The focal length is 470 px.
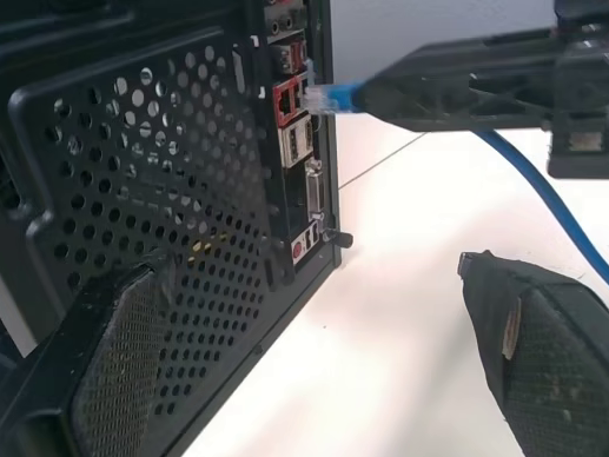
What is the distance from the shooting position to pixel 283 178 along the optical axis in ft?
0.762

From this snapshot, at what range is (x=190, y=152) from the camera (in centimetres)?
17.3

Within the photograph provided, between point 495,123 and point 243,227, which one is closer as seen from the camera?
point 495,123

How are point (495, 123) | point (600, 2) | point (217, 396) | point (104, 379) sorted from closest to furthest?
point (104, 379) → point (600, 2) → point (495, 123) → point (217, 396)

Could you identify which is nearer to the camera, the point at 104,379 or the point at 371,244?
the point at 104,379

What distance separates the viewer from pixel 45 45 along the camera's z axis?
0.118 meters

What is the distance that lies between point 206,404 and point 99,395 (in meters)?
0.168

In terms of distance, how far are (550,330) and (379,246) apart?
0.272m

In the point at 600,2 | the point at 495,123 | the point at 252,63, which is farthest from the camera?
the point at 252,63

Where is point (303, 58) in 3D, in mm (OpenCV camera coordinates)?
(-1, -84, 228)

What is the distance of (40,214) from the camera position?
0.411 feet

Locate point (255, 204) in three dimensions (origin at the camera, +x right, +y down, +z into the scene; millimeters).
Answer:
(-23, -11, 219)

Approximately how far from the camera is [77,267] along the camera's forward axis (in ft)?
0.453

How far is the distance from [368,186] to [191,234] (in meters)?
0.259

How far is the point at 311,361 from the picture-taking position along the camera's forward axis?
0.257 m

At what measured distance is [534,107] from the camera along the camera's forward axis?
0.144 meters

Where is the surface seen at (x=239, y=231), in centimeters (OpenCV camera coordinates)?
(-3.0, 0.1, 21.3)

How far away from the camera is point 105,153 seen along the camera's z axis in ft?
0.459

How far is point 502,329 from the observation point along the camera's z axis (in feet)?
0.278

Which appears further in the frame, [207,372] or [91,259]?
[207,372]

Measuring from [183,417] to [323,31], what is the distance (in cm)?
19.8

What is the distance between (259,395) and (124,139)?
0.153 m

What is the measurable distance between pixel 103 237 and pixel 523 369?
12.3 cm
